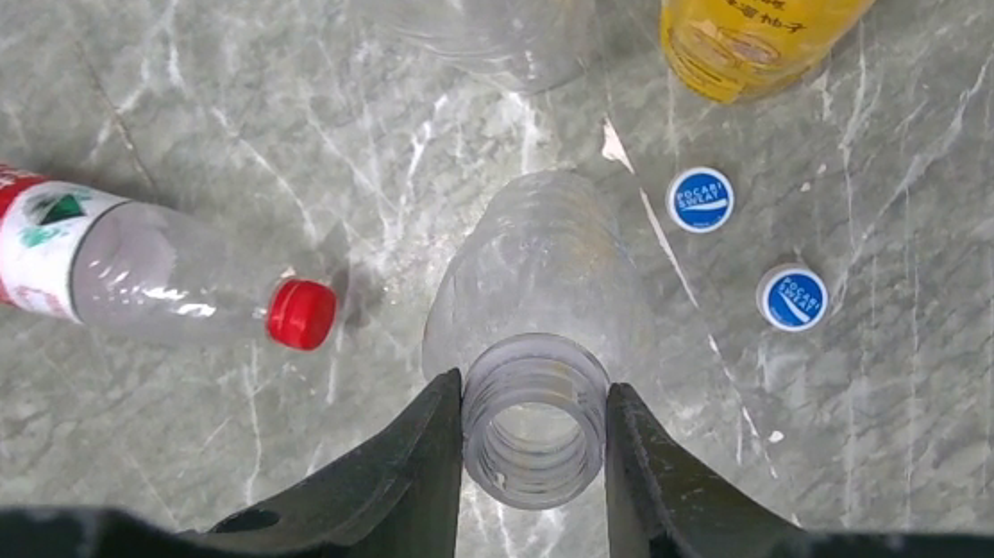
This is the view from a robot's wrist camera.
1. If the camera photo were rotated 360 degrees, which side of the red cap at pixel column 304, row 308 would the blue cap at pixel column 701, row 195 appear on: left or right?
right
2. Suppose a robot labels objects in order along a horizontal pass, and the blue cap at pixel column 701, row 195 gets an earlier label than the red cap at pixel column 304, row 308. Did it start at the left or right?
right
